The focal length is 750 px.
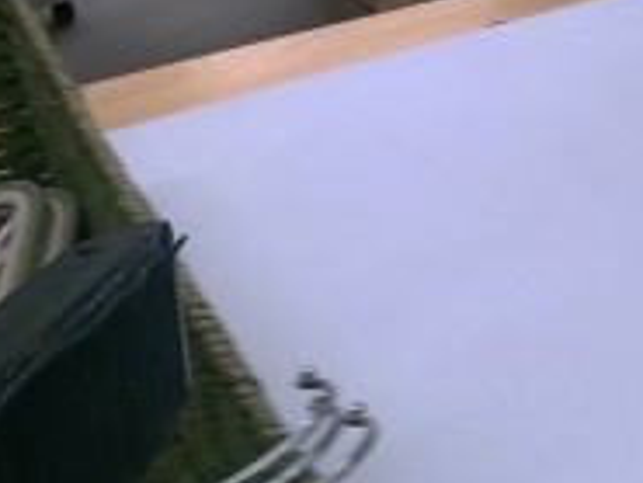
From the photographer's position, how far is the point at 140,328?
8.5cm

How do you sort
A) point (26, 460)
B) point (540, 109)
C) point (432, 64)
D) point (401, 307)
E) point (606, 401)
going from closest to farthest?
point (26, 460) → point (606, 401) → point (401, 307) → point (540, 109) → point (432, 64)

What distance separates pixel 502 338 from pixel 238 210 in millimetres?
153

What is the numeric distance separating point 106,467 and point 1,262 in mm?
289

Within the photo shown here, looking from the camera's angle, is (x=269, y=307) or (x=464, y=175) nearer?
(x=269, y=307)

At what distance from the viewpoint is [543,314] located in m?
0.335

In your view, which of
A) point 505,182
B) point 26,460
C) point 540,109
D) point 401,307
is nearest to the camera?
point 26,460

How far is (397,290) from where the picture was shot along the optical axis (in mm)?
350

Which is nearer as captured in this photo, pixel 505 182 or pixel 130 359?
pixel 130 359

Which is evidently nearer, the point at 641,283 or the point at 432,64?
the point at 641,283

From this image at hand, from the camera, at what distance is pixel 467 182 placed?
412 mm

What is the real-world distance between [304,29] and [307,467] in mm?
1776

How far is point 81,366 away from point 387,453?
0.226 metres

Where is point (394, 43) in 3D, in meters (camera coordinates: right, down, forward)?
(0.057, -0.153, 0.573)

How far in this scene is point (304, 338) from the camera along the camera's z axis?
1.081 ft

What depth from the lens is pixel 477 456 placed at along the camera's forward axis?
0.281 meters

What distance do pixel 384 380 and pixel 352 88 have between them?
0.780 ft

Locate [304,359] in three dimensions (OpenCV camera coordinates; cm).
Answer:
(-0.6, 4.9, 32.1)

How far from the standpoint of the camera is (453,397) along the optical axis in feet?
0.994

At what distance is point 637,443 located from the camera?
283 millimetres

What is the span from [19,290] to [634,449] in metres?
0.262

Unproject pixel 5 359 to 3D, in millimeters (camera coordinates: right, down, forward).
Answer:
(-26, 10, 68)

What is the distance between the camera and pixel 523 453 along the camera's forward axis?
28.2 cm
